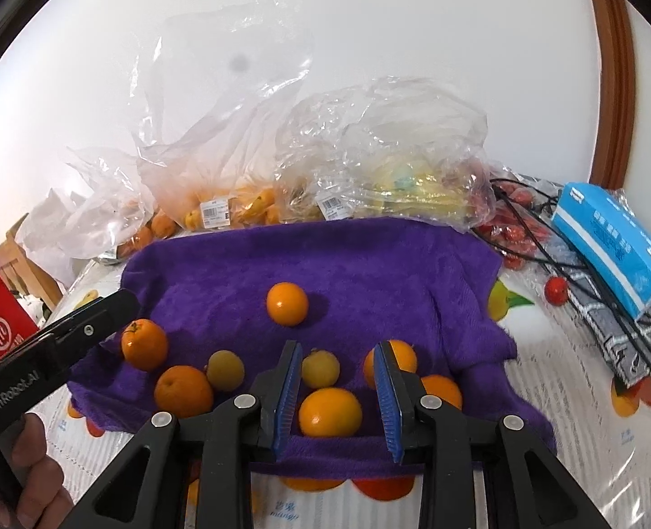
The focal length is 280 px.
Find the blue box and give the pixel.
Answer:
(613, 247)

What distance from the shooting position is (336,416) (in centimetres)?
12.9

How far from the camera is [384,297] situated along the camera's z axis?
0.741 feet

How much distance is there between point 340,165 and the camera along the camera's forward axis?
0.257m

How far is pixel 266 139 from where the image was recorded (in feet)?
0.905

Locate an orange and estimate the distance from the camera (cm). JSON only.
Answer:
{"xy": [330, 413], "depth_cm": 13.0}

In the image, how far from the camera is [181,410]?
13.8 centimetres

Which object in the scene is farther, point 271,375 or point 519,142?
point 519,142

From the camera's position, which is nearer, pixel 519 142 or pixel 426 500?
pixel 426 500

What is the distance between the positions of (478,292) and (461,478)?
0.189 meters

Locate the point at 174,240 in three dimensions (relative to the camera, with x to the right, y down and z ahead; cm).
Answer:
(-17.8, -3.0, 29.3)

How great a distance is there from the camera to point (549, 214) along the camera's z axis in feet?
0.828

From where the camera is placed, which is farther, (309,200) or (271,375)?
(309,200)

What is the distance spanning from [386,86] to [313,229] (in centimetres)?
16.2

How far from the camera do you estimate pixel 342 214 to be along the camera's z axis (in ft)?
0.976

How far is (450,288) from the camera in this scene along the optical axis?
0.621ft

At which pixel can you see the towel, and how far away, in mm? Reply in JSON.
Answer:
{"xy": [378, 269], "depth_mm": 254}

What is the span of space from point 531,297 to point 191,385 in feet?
0.915

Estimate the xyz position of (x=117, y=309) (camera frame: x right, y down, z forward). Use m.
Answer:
(-0.113, 0.022, 0.119)

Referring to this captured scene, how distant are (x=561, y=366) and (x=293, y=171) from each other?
0.303m
